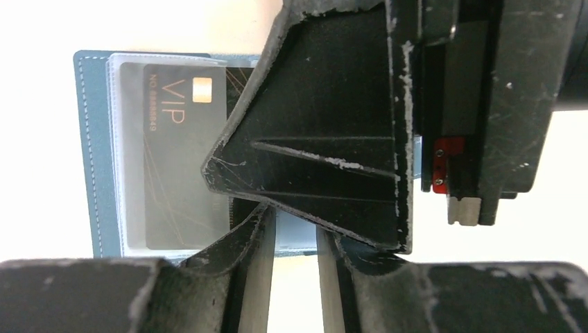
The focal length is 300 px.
<question>Which is the more faraway one, the surface at (473, 149) or the surface at (62, 91)?</question>
<answer>the surface at (62, 91)</answer>
<question>Estimate the camera's range to the surface at (288, 55).</question>
<answer>2.8 in</answer>
<question>Find the depth of the surface at (290, 243).</question>
<answer>6.2 in</answer>
<question>depth of the surface at (5, 100)</question>
<answer>5.3 in</answer>
<question>What distance is the surface at (217, 118) from the camera at?</question>
<answer>5.9 in</answer>
<question>distance the surface at (473, 149) and the surface at (288, 55)</question>
<answer>1.9 in</answer>
<question>Tell me how far into the scene the surface at (233, 126) sits, measured from the camera.</question>
<answer>3.6 in</answer>
